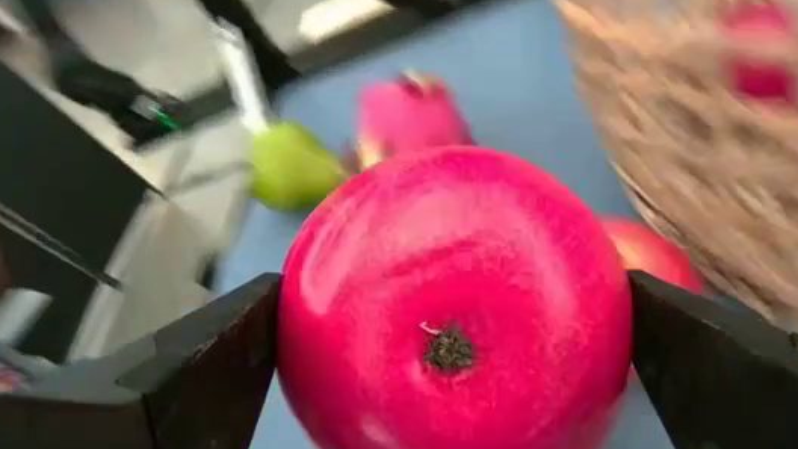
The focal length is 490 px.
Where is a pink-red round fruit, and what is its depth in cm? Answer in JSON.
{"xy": [454, 309], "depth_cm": 8.3}
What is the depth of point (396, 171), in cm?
9.5
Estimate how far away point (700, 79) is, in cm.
14.3
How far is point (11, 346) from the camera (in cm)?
77.8
